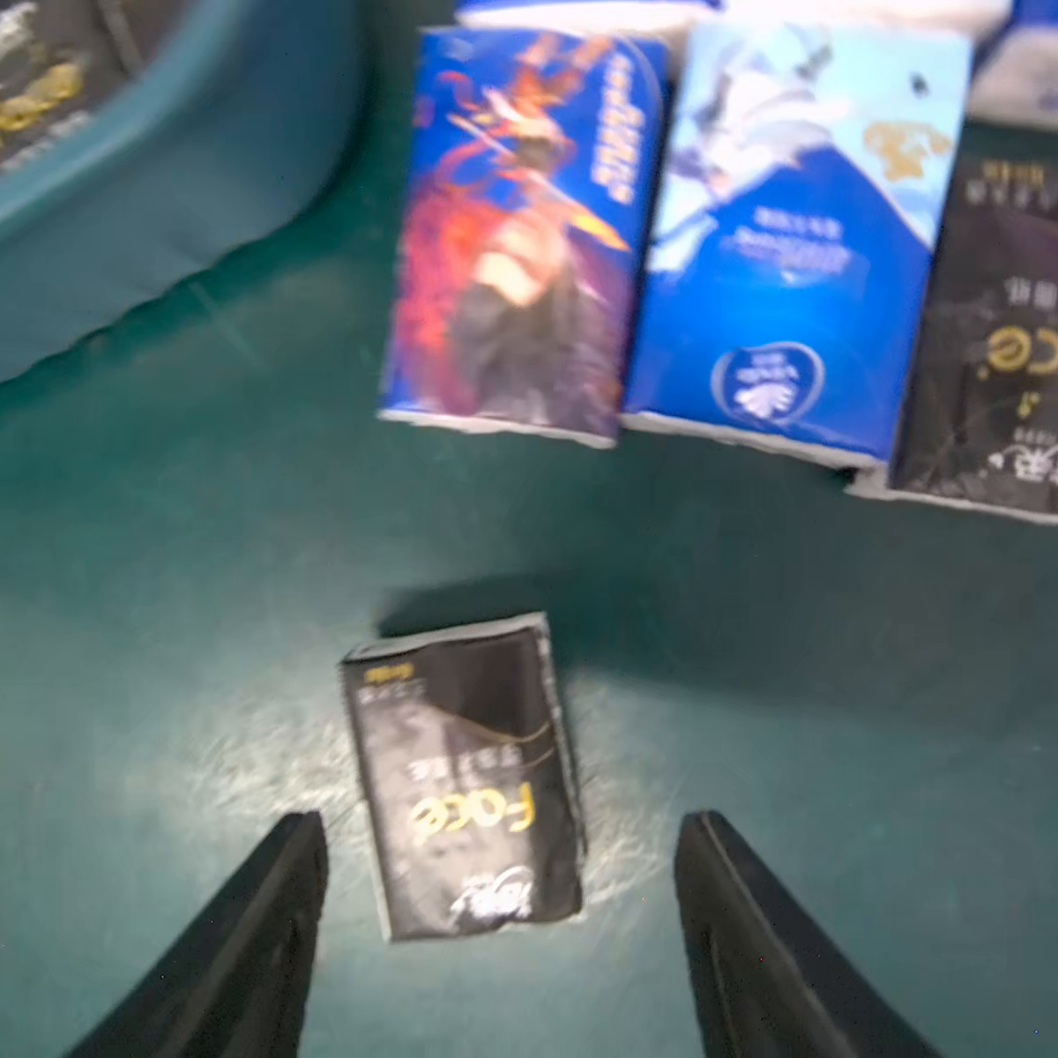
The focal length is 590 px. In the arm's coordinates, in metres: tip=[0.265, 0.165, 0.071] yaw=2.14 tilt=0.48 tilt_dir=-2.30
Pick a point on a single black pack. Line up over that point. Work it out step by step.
Single black pack: at (469, 778)
Spot straight below the gripper: (500, 763)
Offset right in the picture ≈ -0.007 m
Offset up in the picture ≈ -0.004 m
Picture right, in the arm's axes = (cos(yaw), sin(yaw)) = (cos(2.14), sin(2.14)) = (-0.539, 0.842)
Picture up, in the arm's axes = (-sin(yaw), cos(yaw)) = (-0.842, -0.539)
Move = offset right * picture right + offset up * picture up = -0.007 * (-0.539, 0.842) + (-0.004) * (-0.842, -0.539) = (0.007, -0.004) m
Target = tip + move = (0.265, 0.165) + (0.007, -0.004) = (0.272, 0.161) m
Distance to move = sqrt(0.007^2 + (-0.004)^2) = 0.008 m
Lined up to begin with (within 0.02 m)? 0.008 < 0.02, so yes
